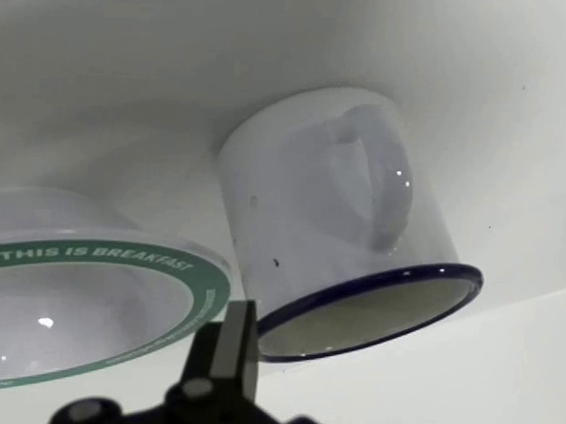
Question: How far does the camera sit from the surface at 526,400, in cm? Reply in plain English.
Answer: The camera sees the surface at 526,400 at a depth of 63.7 cm.

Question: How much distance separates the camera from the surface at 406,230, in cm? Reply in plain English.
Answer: Seen from the camera, the surface at 406,230 lies at a depth of 19.4 cm.

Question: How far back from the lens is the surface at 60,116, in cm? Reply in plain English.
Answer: The surface at 60,116 is at a depth of 20.7 cm.

